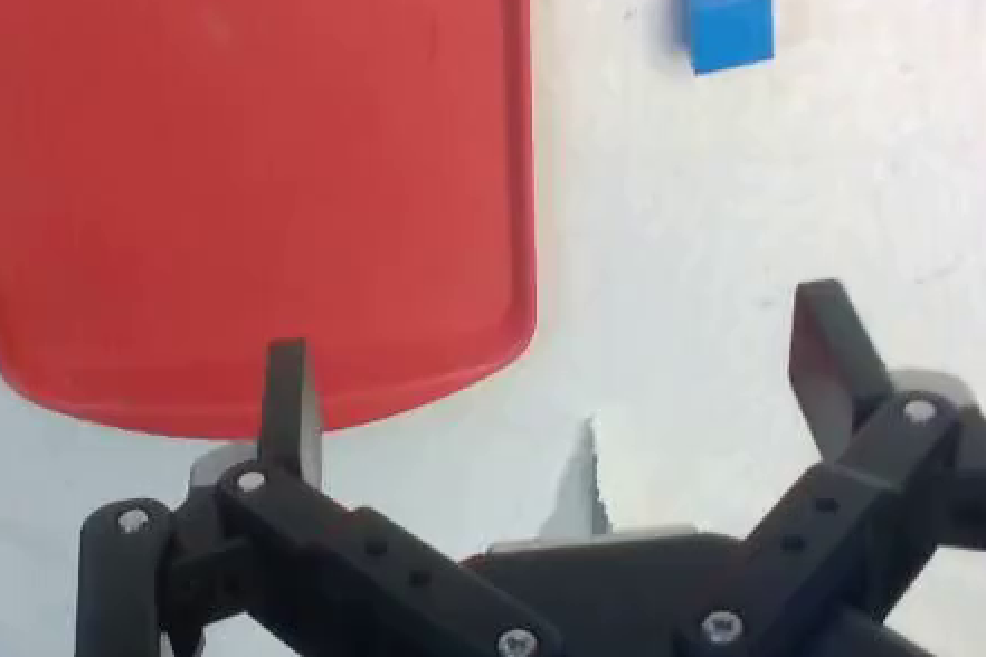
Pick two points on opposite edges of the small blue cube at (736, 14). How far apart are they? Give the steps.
Real size ≈ 3.1 cm
Endpoints: (684, 20), (771, 11)
Apparent size = sqrt((771 - 684)^2 + (20 - 11)^2) = 87 px
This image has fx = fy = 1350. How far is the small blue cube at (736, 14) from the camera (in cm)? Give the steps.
Distance = focal length * real size / apparent size = 1350 * 3.1 / 87 = 48.1 cm
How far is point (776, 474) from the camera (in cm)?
71.2
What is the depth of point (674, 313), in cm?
64.0
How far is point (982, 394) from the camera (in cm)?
67.1
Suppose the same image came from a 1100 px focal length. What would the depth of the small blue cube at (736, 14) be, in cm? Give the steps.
Distance = focal length * real size / apparent size = 1100 * 3.1 / 87 = 39.2 cm
